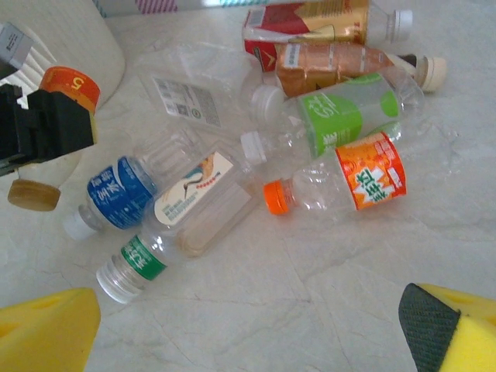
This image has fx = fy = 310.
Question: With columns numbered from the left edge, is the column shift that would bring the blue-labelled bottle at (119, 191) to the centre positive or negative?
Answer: positive

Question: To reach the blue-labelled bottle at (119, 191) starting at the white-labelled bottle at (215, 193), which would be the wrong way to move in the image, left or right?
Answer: right

